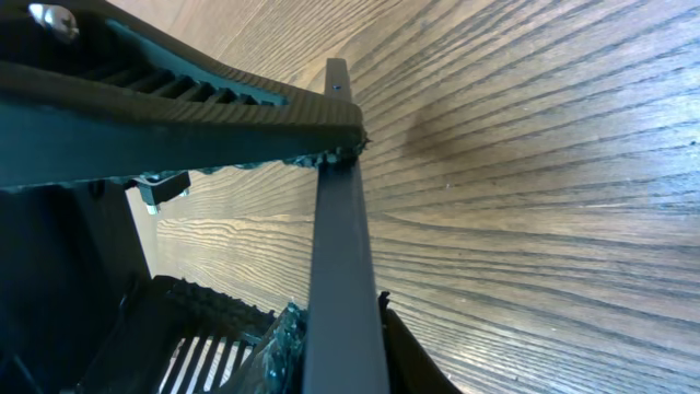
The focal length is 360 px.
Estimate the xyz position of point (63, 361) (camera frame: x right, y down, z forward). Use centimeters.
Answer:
(-8.0, 4.7, 9.9)

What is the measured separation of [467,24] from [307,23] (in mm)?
152

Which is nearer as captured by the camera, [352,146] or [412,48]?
[352,146]

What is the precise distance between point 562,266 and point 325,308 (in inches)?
4.34

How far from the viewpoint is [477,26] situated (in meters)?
0.163

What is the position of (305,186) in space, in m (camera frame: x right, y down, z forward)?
(-0.033, -0.007, 0.285)

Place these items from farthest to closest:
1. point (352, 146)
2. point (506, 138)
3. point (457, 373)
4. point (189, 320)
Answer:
point (457, 373) > point (506, 138) > point (189, 320) > point (352, 146)

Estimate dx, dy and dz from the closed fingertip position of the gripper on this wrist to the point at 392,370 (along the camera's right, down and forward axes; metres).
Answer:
(0.009, -0.002, -0.028)

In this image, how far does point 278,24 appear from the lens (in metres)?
0.319

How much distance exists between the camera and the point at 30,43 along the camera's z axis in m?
0.067

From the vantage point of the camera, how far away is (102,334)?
115 millimetres

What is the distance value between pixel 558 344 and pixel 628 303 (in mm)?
31

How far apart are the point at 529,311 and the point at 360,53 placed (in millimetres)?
176

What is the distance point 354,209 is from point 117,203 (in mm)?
80

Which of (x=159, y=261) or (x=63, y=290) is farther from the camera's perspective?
(x=159, y=261)

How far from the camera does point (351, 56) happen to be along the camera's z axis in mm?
237

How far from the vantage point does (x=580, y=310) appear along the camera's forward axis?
0.132m

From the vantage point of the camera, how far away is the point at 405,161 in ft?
0.657

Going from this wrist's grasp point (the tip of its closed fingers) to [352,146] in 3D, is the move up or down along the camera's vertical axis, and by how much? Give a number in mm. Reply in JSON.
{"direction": "up", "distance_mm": 44}

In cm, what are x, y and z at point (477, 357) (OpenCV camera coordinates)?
(6.1, 7.6, 16.6)

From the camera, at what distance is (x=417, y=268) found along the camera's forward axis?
19.4cm

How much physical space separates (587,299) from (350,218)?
0.102 meters

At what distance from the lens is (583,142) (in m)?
0.130

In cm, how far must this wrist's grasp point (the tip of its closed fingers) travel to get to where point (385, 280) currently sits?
12.3

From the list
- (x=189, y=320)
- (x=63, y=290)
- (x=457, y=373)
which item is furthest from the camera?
(x=457, y=373)

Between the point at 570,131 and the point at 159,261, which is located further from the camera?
the point at 159,261

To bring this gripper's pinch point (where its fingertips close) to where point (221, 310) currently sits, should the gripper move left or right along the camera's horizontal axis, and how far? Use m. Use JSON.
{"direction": "left", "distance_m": 0.045}
